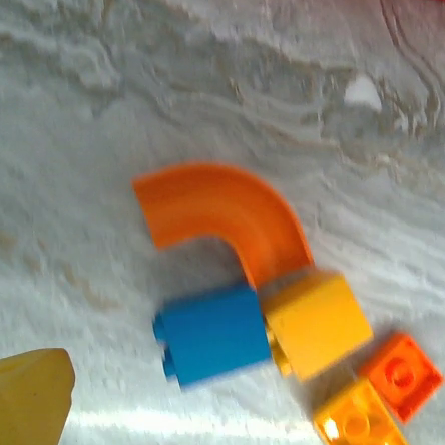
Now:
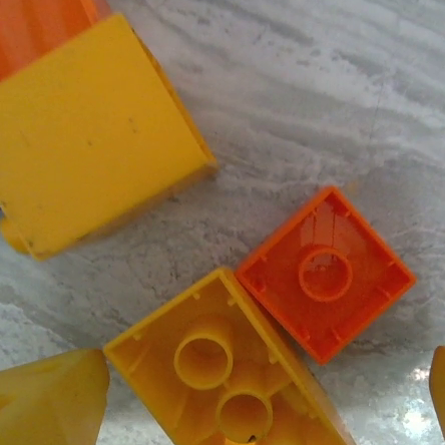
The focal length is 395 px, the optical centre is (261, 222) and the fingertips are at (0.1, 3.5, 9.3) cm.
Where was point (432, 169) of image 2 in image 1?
[443, 318]
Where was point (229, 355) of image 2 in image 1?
[367, 425]
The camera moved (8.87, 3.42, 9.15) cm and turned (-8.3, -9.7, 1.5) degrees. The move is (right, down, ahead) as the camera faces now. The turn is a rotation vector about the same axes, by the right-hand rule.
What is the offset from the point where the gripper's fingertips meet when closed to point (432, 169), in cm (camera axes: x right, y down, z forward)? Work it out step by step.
Match in image 1: (443, 318)
Lens distortion: small
Without the rotation = (443, 318) rotated by (8.3, 9.7, -1.5) degrees = (528, 259)
Disparity in x = 528 - 432 = 96 px
Pixels from centre = 528 - 261 = 267 px
Depth = (focal length · move right - pixels from centre · move ahead) / disparity = (395 · 8.87 - 267 · 9.15) / 96 = (3503.65 - 2443.05) / 96 = 1060.6 / 96 = 11.0 cm
Right of the camera = (x - centre x) · depth / focal length = (432 - 261) · 11.0 / 395 = 4.8 cm
Down from the camera = (y - centre y) · depth / focal length = (169 - 222) · 11.0 / 395 = -1.5 cm
Offset = (right, down, depth) - fingertips = (4.8, -1.5, 11.0) - (0.1, 3.5, 9.3) = (4.7, -5.0, 1.7) cm
Between the fingers? no
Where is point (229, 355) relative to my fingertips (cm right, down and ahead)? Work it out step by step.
Match in image 1: (367, 425)
Lens distortion: small
Without the rotation = (367, 425) rotated by (8.3, 9.7, -1.5) degrees = (438, 363)
Disparity in x = 438 - 229 = 209 px
Pixels from centre = 438 - 261 = 177 px
Depth = (focal length · move right - pixels from centre · move ahead) / disparity = (395 · 8.87 - 177 · 9.15) / 209 = (3503.65 - 1619.55) / 209 = 1884.1 / 209 = 9.0 cm
Right of the camera = (x - centre x) · depth / focal length = (229 - 261) · 9.0 / 395 = -0.7 cm
Down from the camera = (y - centre y) · depth / focal length = (355 - 222) · 9.0 / 395 = 3.0 cm
Offset = (right, down, depth) - fingertips = (-0.7, 3.0, 9.0) - (0.1, 3.5, 9.3) = (-0.8, -0.5, -0.3) cm
Between the fingers? yes
